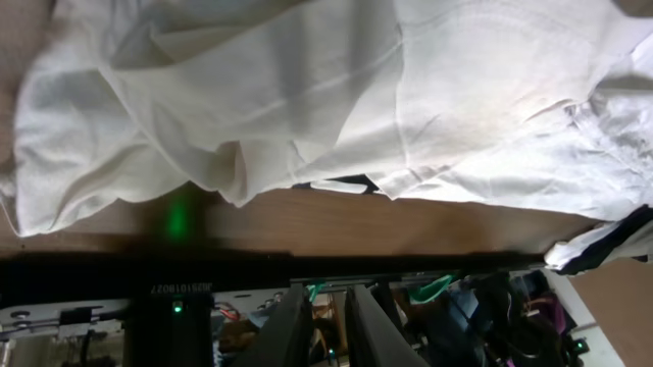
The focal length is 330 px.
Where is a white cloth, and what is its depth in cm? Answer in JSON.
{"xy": [250, 97], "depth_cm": 9.0}
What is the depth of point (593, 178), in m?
0.296
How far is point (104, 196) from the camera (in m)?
0.119
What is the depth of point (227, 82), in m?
0.086
